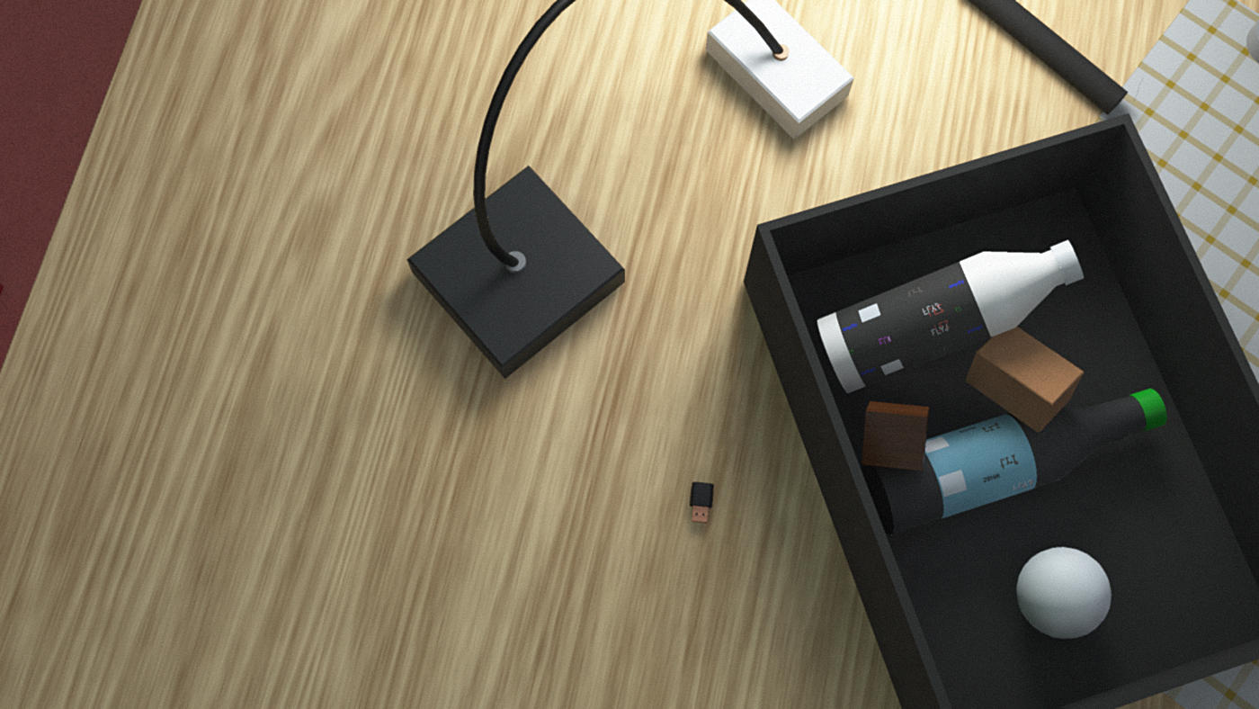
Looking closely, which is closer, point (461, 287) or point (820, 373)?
point (820, 373)

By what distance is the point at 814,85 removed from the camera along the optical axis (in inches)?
45.03

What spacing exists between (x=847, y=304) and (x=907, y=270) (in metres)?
0.06

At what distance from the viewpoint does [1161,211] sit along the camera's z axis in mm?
1024

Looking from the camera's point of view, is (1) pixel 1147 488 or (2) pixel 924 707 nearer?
(2) pixel 924 707

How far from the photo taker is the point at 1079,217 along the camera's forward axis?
1.14m

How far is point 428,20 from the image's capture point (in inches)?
47.20

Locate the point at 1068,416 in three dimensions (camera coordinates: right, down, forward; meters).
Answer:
(0.333, 0.047, 1.038)

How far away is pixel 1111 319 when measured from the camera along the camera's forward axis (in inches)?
43.92

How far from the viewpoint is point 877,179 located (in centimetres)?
115.6

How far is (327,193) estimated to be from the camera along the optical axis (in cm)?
114.9

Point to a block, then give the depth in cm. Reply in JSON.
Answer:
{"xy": [895, 435], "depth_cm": 98.8}

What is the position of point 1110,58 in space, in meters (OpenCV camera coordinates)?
(0.418, -0.258, 1.192)

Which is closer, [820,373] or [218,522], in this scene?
[820,373]

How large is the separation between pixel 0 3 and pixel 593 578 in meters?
1.56

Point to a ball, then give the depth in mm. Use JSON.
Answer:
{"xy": [1064, 593], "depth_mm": 984}

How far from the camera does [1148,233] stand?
1052 mm

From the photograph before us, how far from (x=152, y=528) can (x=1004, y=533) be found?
26.03 inches

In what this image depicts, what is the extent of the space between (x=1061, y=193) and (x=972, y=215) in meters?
0.08
